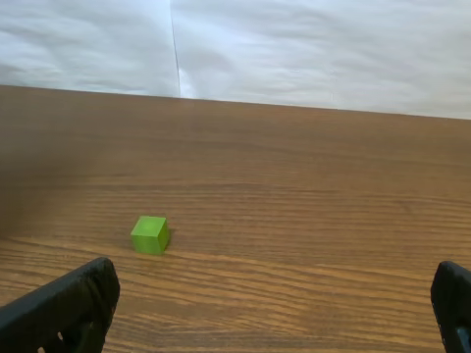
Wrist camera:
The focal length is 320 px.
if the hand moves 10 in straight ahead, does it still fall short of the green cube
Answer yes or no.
no
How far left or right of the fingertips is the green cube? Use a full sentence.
The side offset from the fingertips to the green cube works out to 4.9 in left.
